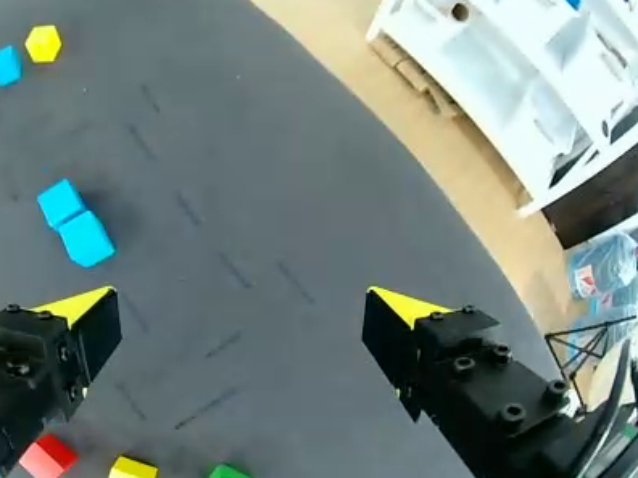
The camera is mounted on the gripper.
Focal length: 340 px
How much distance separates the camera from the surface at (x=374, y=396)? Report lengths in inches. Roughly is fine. 11 inches
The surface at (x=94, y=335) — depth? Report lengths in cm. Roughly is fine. 8 centimeters
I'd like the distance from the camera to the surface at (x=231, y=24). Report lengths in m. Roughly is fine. 0.33 meters
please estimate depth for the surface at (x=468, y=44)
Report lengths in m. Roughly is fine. 1.38 meters
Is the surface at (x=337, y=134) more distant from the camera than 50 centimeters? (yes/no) No
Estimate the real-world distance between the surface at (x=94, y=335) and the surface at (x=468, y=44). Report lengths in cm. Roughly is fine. 181 centimeters
